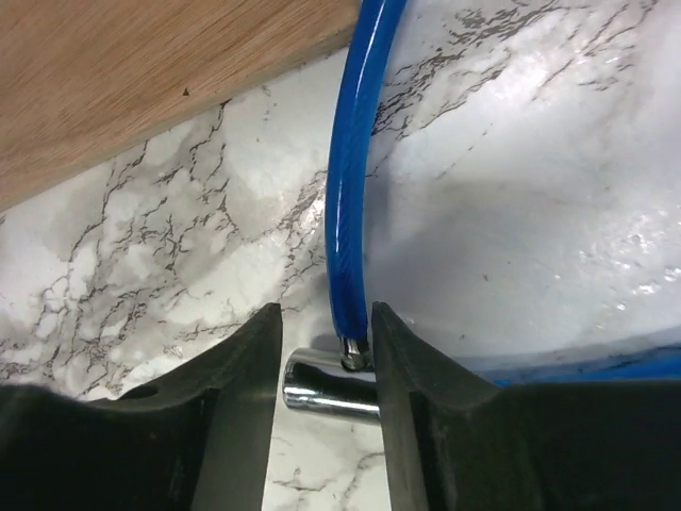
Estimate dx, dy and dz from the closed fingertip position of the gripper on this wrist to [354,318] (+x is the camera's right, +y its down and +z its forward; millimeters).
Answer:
(10, 1, -5)

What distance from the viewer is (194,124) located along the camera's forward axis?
164 mm

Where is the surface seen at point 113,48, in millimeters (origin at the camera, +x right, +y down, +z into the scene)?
(-84, -77, 151)

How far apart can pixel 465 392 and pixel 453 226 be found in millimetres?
78

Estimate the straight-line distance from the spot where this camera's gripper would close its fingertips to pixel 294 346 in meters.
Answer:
0.035

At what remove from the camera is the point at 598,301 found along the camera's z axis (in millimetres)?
132

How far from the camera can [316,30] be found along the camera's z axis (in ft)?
0.417

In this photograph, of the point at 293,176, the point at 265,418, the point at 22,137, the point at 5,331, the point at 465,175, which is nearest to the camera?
the point at 265,418

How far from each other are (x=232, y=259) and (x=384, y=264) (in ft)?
0.214

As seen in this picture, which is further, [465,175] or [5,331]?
[5,331]

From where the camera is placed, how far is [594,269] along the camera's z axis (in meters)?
0.130

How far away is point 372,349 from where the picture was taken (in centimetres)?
15.1

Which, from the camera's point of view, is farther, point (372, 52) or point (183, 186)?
point (183, 186)

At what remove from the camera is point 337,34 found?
0.418ft

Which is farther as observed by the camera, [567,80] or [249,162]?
[249,162]

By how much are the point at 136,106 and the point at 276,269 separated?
0.080m

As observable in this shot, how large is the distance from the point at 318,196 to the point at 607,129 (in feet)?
0.306

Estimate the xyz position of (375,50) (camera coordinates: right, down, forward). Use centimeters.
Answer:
(0.9, -6.0, 12.1)

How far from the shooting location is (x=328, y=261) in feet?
0.463

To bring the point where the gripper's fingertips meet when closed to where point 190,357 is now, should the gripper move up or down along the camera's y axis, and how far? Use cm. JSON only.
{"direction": "down", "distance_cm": 2.7}

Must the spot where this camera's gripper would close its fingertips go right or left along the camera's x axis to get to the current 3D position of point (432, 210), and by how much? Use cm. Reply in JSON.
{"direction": "right", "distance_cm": 3.6}

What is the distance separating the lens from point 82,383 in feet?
0.753

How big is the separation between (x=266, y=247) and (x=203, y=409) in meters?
0.105

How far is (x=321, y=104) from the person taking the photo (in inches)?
5.72

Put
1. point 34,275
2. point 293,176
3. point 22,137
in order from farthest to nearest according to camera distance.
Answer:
1. point 34,275
2. point 22,137
3. point 293,176

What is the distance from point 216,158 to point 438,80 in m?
0.088

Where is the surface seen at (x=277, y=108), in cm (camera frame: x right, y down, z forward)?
(-2.4, -5.4, 15.1)
